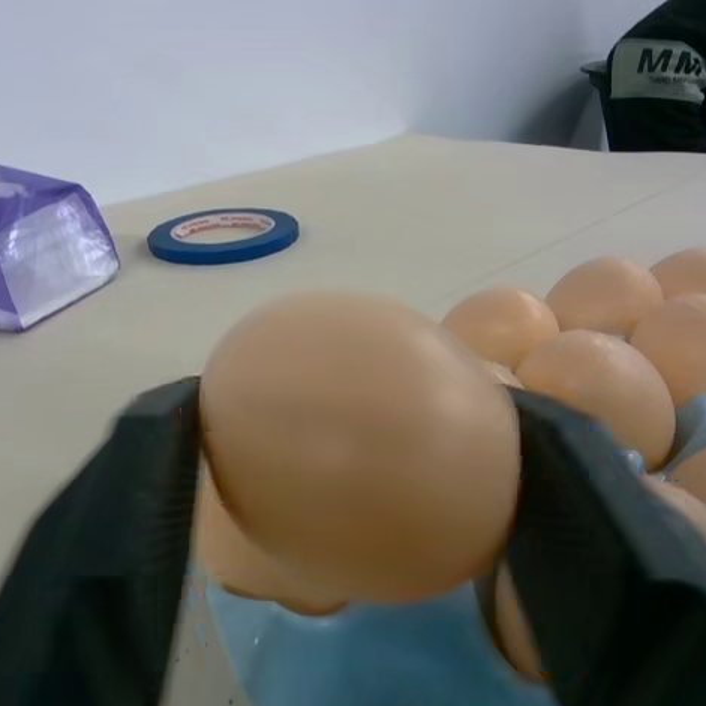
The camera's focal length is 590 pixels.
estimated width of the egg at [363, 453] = 44 millimeters
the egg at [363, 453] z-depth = 75 millimeters
